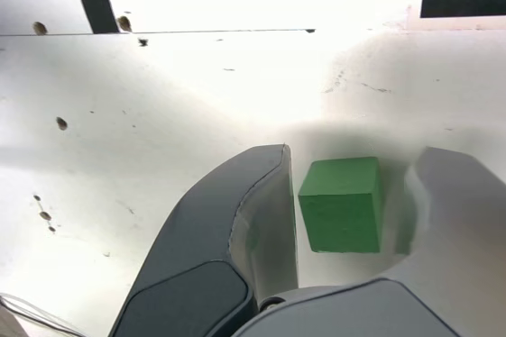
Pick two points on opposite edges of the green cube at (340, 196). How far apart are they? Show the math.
Actual span ≈ 5.3 cm
Edge pixels: (340, 159), (340, 251)
Apparent span = 251 - 159 = 92 px
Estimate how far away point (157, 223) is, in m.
0.29
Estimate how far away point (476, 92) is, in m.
0.17
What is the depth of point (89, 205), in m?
0.30
